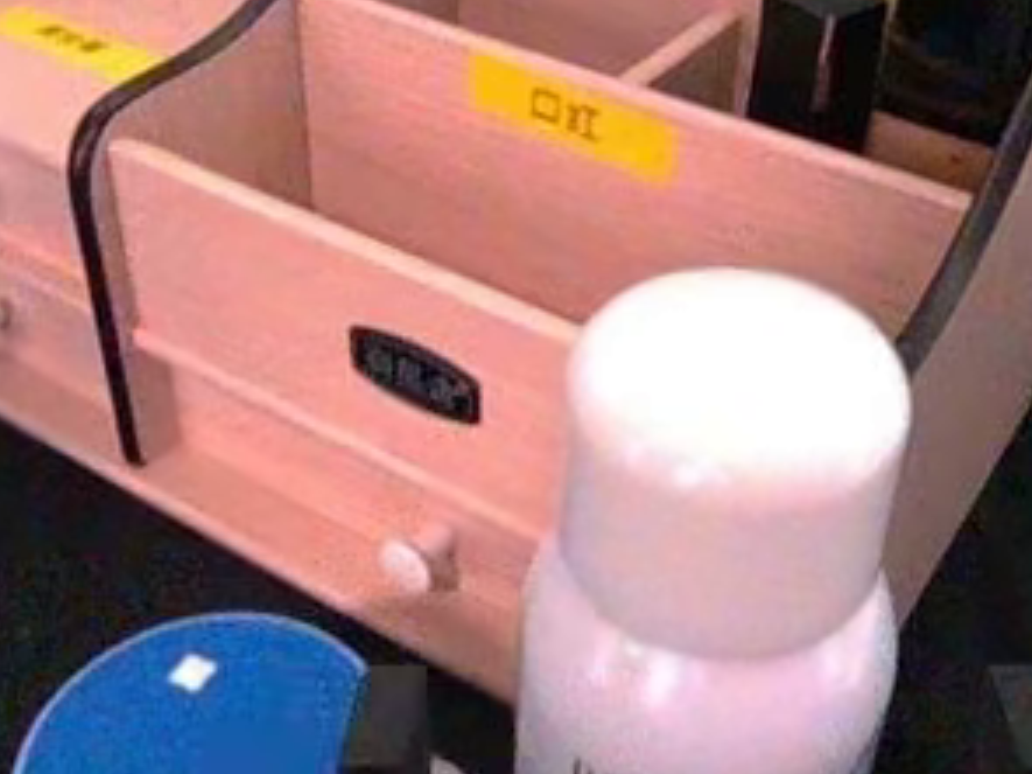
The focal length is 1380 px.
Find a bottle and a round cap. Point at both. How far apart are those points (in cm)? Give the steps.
Bottle: at (708, 656), depth: about 13.8 cm
Round cap: at (732, 394), depth: about 13.1 cm
Offset in the image plane: about 2.7 cm
Depth offset = 13.8 - 13.1 = 0.7 cm
Total distance = sqrt(offset in the image plane^2 + depth offset^2) = sqrt(2.7^2 + 0.7^2) = 2.8 cm
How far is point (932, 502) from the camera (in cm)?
27.7
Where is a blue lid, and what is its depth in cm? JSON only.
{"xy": [211, 712], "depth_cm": 20.6}
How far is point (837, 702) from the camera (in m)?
0.144
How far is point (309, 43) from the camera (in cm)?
31.2
